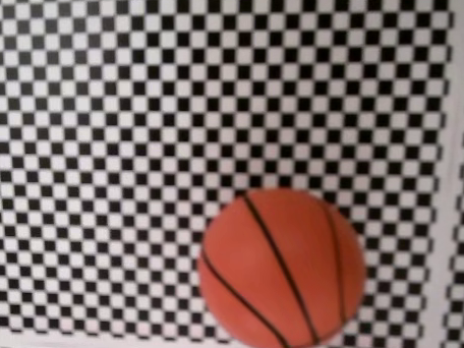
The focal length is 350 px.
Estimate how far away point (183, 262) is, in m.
0.165
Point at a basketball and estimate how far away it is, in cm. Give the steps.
Pixel: (283, 269)
Endpoints: (198, 270), (364, 270)
Size in the image = 364 - 198 = 166 px
Physical size ≈ 5.6 cm
Depth = focal length · physical size / size in the image = 350 · 5.6 / 166 = 11.8 cm
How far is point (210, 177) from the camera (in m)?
0.157
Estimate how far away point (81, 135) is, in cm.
15.7
